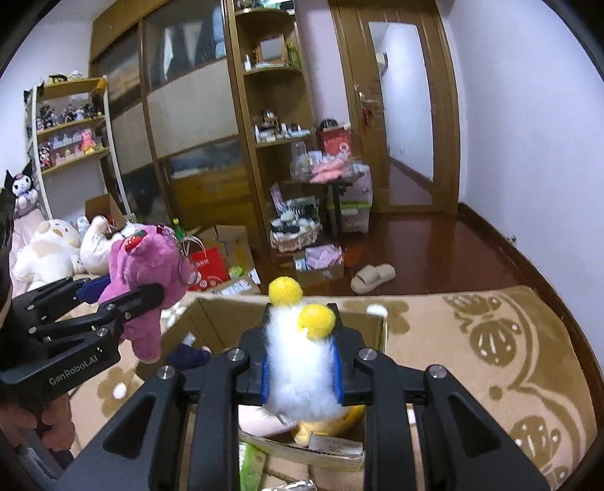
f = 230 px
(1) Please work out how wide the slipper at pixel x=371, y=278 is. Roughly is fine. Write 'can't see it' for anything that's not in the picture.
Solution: ~12 centimetres
